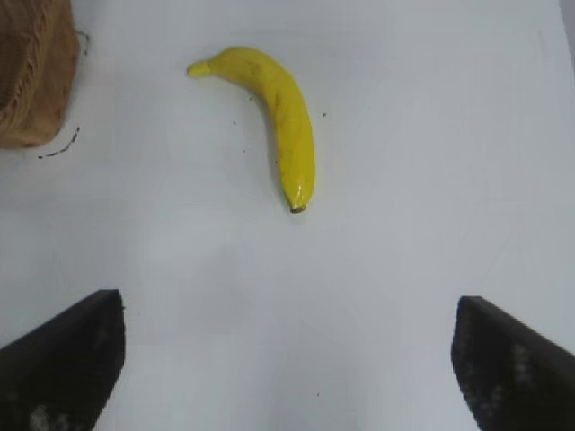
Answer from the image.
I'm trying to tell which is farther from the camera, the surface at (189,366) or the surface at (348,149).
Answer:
surface at (348,149)
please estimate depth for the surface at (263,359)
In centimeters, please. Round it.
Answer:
36
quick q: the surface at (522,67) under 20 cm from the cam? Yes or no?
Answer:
no
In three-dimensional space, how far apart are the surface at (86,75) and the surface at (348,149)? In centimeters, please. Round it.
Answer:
26
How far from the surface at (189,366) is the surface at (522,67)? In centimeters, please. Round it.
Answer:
40
